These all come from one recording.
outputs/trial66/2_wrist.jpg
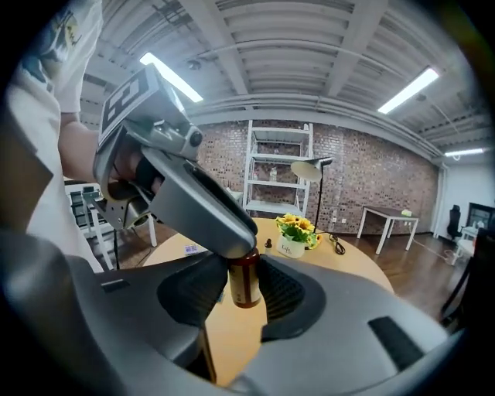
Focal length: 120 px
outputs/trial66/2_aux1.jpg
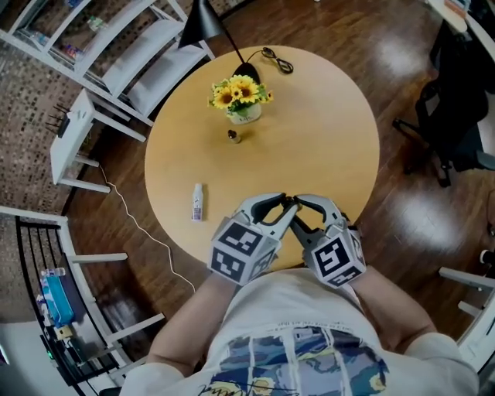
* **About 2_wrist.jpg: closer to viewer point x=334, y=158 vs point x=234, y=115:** point x=334, y=158
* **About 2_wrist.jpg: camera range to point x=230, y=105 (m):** 2.09
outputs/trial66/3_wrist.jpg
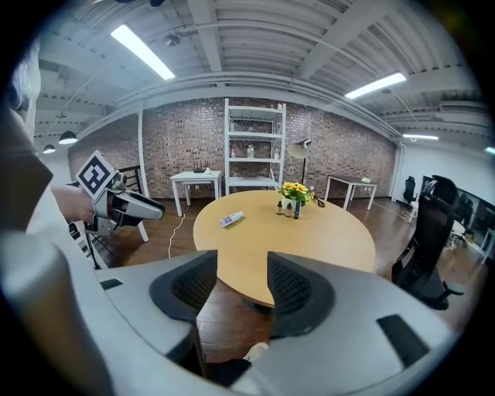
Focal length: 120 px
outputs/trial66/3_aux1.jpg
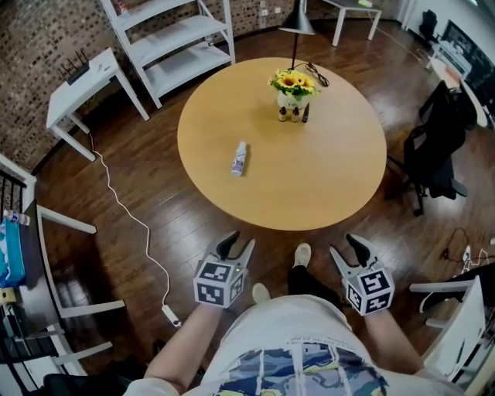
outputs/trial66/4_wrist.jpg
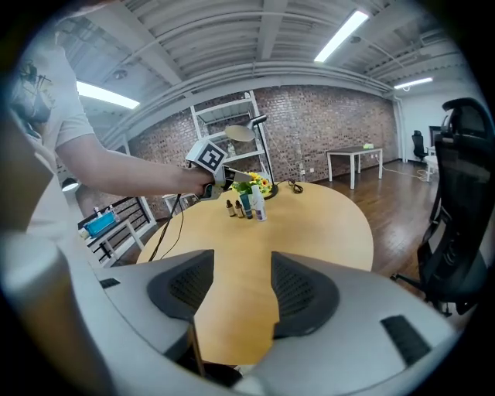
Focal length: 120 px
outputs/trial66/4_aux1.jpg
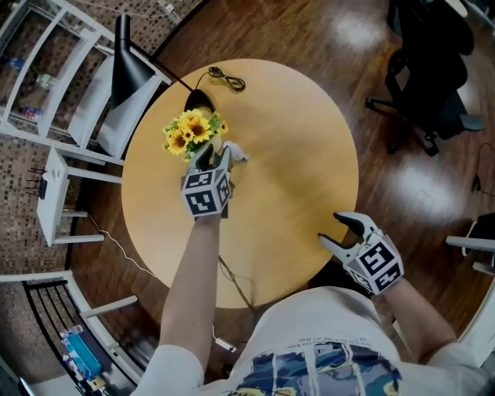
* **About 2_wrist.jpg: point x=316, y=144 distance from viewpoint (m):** 2.08
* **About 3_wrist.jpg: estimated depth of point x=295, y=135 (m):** 2.39
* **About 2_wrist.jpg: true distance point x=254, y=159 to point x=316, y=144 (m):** 1.34
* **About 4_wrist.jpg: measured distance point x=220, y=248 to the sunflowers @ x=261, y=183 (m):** 0.29
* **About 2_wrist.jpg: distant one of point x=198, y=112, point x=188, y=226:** point x=198, y=112
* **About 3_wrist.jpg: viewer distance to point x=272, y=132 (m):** 2.32
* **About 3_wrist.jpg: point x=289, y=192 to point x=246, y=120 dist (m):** 2.24
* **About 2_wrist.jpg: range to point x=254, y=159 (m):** 2.21
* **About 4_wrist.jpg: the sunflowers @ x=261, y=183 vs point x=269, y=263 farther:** sunflowers @ x=261, y=183
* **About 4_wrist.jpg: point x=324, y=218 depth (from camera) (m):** 0.35
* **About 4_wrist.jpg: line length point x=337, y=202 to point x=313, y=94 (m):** 3.05
